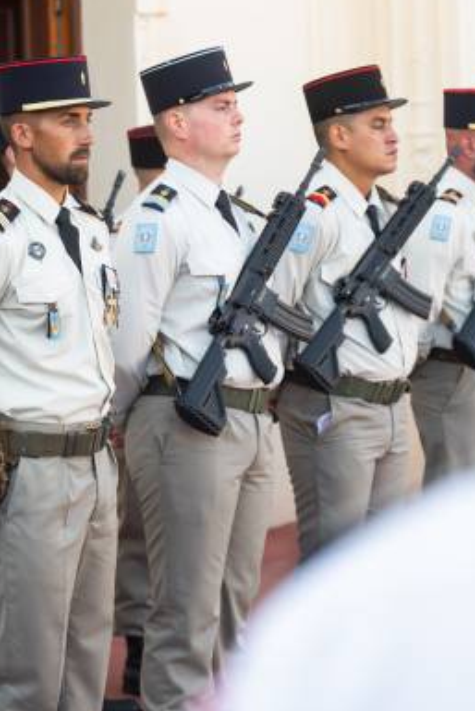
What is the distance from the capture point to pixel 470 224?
48.0 ft

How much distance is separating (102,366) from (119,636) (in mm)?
4252

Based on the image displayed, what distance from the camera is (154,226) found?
1052 centimetres

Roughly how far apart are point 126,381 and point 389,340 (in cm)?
211

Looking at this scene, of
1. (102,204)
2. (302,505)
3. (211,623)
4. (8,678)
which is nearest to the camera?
(8,678)

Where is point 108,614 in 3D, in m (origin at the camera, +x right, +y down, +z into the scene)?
(-0.32, 0.63, 9.40)

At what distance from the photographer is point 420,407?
48.4 ft

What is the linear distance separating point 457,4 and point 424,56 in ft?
1.03

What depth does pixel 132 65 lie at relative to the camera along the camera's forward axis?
15.6 meters

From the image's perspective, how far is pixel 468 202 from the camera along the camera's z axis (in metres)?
14.8

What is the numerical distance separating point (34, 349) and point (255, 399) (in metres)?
1.99

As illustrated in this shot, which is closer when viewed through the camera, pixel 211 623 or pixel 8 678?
pixel 8 678

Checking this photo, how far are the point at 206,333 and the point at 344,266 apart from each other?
1911 millimetres

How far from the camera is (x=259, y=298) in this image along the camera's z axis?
425 inches

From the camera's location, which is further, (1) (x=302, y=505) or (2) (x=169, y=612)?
(1) (x=302, y=505)

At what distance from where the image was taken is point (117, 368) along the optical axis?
10.5 m

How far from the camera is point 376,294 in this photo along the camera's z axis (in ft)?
41.0

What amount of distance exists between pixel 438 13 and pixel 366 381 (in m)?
6.27

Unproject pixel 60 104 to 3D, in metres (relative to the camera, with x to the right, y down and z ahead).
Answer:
(-0.44, -0.63, 9.60)

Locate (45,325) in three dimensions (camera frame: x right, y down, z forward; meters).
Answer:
(-0.45, -0.07, 8.96)

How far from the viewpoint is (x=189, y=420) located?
34.5 feet

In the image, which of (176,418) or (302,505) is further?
(302,505)

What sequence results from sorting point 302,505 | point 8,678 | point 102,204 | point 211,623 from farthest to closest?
point 102,204
point 302,505
point 211,623
point 8,678
